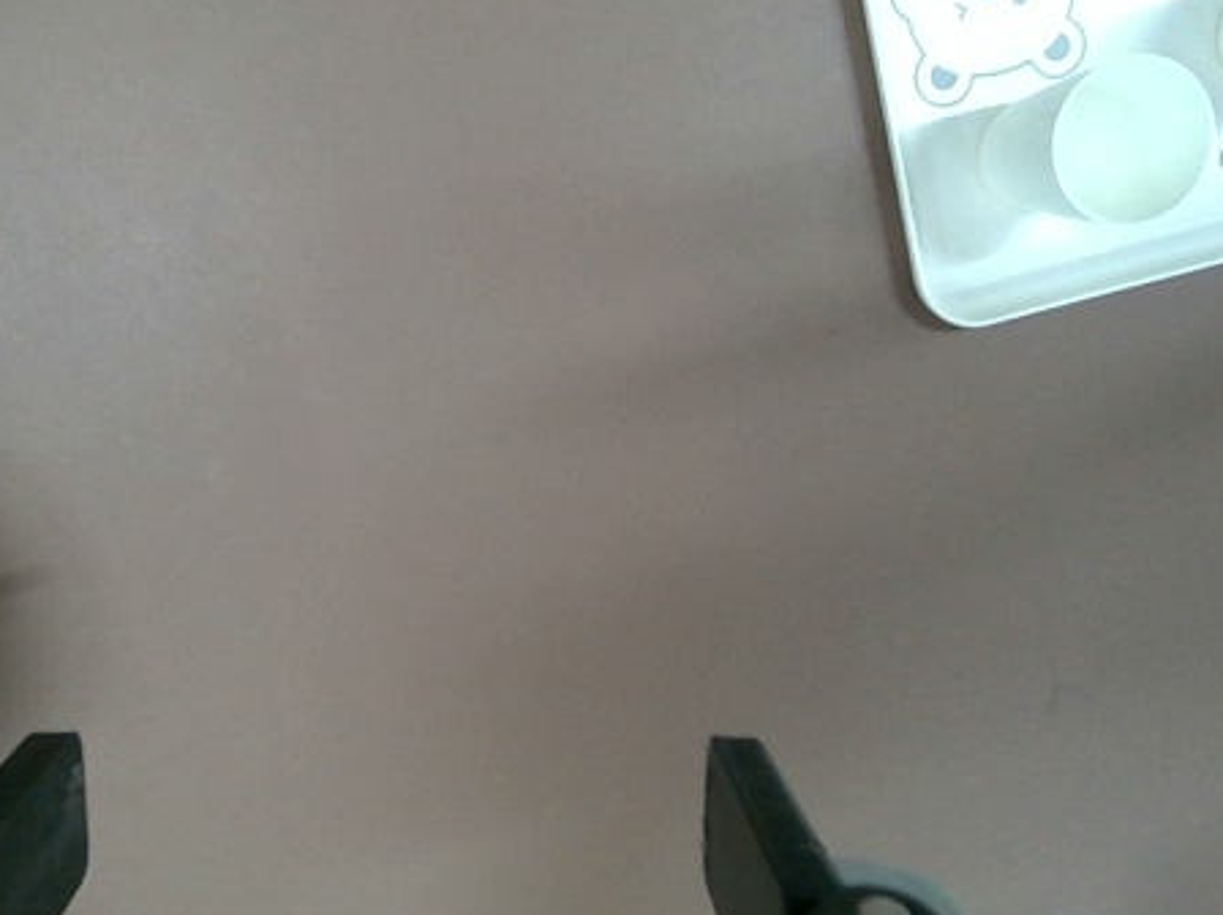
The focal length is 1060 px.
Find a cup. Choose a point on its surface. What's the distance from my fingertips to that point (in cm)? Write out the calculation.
Where the fingertips would meet: pixel (394, 795), depth: about 16.4 cm
Cup: pixel (1115, 140), depth: about 48.1 cm
Ahead = object depth - fingertip depth = 48.1 - 16.4 = 31.7 cm
Right of the fingertips: about 31.1 cm
Down from the fingertips: about -18.0 cm
Straight-line distance = sqrt(ahead^2 + right^2 + down^2) = sqrt(31.7^2 + 31.1^2 + (-18.0)^2) = 47.9 cm
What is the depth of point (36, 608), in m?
0.572
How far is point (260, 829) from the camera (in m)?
0.597
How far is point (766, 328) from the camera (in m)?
0.567
